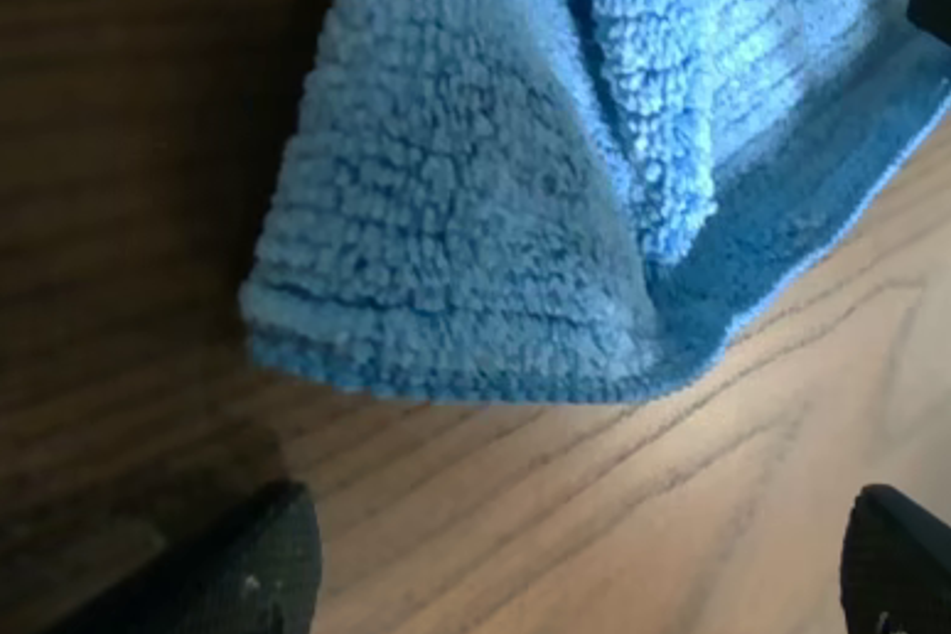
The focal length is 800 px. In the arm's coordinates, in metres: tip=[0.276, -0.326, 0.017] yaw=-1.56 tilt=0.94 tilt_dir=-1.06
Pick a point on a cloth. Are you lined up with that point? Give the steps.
Cloth: pixel (630, 87)
Where the gripper would land, going straight down: (405, 464)
Gap right in the image ≈ 0.018 m
Gap up in the image ≈ 0.053 m
Image right, in the arm's axes = (cos(yaw), sin(yaw)) = (cos(-1.56), sin(-1.56)) = (0.011, -1.000)
Image up, in the arm's axes = (-sin(yaw), cos(yaw)) = (1.000, 0.011)
Move = gap right × image right + gap up × image up = 0.018 × (0.011, -1.000) + 0.053 × (1.000, 0.011) = (0.053, -0.017) m
New position = tip + move = (0.276, -0.326) + (0.053, -0.017) = (0.329, -0.343) m
Length of the move = √(0.053² + (-0.017)²) = 0.056 m
Lined up (within 0.02 m)? 0.056 ≥ 0.02, so no
